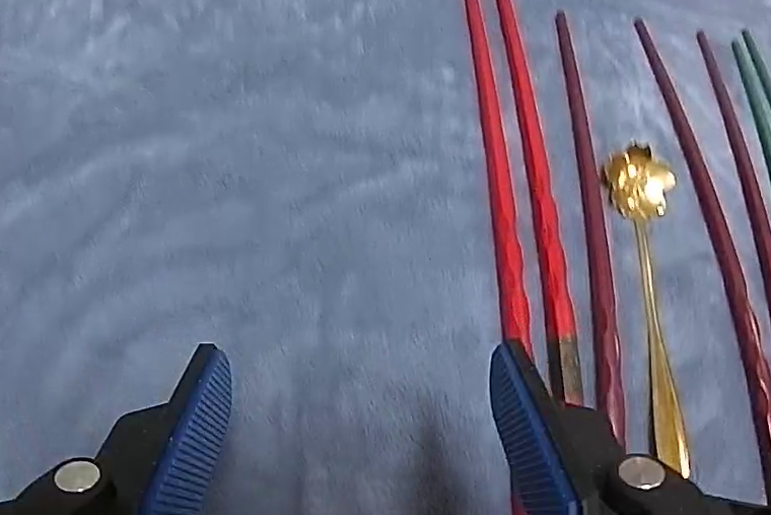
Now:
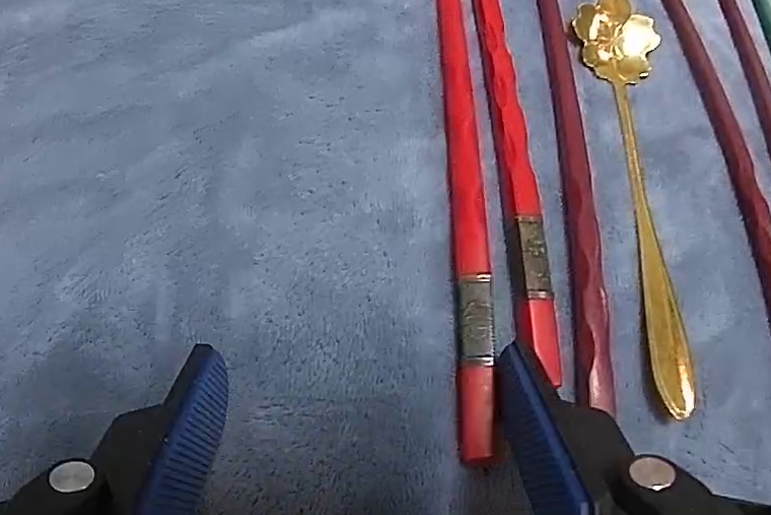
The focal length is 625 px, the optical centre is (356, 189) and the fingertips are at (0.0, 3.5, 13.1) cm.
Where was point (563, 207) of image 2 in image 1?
[593, 326]
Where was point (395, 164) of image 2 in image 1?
[464, 294]
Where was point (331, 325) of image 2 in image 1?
[419, 420]
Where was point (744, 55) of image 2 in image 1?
[745, 183]
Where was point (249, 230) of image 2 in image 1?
[353, 347]
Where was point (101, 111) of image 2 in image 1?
[226, 245]
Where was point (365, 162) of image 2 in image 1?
[442, 293]
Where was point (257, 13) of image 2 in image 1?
[349, 162]
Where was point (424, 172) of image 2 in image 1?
[487, 300]
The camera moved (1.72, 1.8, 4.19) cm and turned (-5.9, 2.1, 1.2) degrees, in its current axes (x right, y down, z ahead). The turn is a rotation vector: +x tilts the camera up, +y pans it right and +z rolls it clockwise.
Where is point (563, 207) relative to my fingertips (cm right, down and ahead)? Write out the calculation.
Same point in image 1: (593, 326)
Lens distortion: too large to triangulate
Estimated depth ≈ 14.6 cm
Right of the camera ≈ 5.0 cm
Down from the camera ≈ 0.4 cm
Offset = (right, down, depth) − fingertips = (5.0, 0.4, 14.6) − (0.0, 3.5, 13.1) = (5.0, -3.1, 1.5) cm
Would the fingertips close on that exact spot? no
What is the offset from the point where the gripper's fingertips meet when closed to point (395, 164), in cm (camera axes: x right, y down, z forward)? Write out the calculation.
Same point in image 1: (464, 294)
Lens distortion: small
With the camera's turn undone = (464, 294) rotated by (5.9, -2.1, -1.2) degrees = (441, 226)
Shift in y = 226 − 164 = 62 px
Pixels from centre = 226 − 189 = 37 px
Depth = (focal length × move down − pixels from centre × move ahead) / shift = (625 × 1.8 − 37 × 4.19) / 62 = (1125 − 155.03) / 62 = 969.97 / 62 = 15.6 cm
Right of the camera = (x − centre x) × depth / focal length = (395 − 356) × 15.6 / 625 = 1.0 cm
Down from the camera = (y − centre y) × depth / focal length = (164 − 189) × 15.6 / 625 = -0.6 cm
Offset = (right, down, depth) − fingertips = (1.0, -0.6, 15.6) − (0.0, 3.5, 13.1) = (1.0, -4.1, 2.5) cm
Would the fingertips close on that exact spot? no
